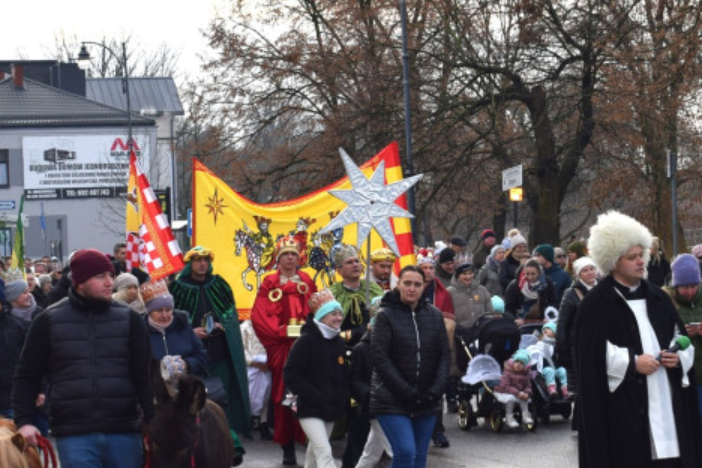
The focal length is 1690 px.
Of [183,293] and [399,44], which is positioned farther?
[399,44]

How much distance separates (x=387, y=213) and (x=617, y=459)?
10015 millimetres

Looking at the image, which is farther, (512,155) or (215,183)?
(512,155)

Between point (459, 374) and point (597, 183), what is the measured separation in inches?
835

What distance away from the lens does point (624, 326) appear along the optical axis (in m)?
9.78

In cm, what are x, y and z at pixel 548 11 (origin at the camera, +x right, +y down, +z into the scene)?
(425, -481, 3621)

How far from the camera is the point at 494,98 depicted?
36.2 m

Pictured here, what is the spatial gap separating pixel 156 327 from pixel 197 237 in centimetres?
582

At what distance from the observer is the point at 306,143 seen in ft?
150

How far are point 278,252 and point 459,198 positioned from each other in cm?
2185

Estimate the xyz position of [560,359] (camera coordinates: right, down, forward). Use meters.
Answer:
(1.77, 1.06, 14.18)

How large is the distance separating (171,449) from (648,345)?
2.86 m

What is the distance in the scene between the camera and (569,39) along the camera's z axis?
36053mm

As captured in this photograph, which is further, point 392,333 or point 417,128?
point 417,128

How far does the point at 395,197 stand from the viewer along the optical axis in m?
19.6

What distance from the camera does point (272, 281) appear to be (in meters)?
15.6

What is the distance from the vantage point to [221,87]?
47692 millimetres

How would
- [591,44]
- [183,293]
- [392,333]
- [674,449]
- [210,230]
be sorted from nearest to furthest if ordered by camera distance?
[674,449] < [392,333] < [183,293] < [210,230] < [591,44]

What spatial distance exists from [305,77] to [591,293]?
123 feet

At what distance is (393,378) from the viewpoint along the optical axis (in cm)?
1122

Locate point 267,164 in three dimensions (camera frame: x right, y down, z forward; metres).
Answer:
(-2.29, -1.93, 47.08)

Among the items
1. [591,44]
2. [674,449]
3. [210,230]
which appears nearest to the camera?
[674,449]

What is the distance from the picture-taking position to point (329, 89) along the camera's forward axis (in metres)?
45.4
